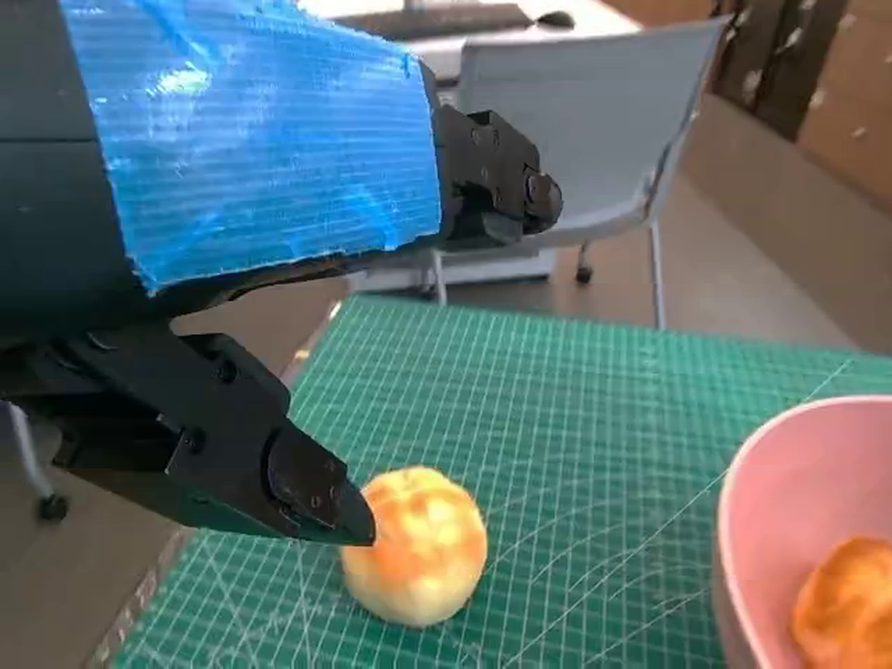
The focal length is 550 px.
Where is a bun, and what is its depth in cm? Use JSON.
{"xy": [416, 545], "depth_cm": 26.0}
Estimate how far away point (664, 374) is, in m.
0.41
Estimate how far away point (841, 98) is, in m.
2.08
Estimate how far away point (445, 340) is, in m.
0.45
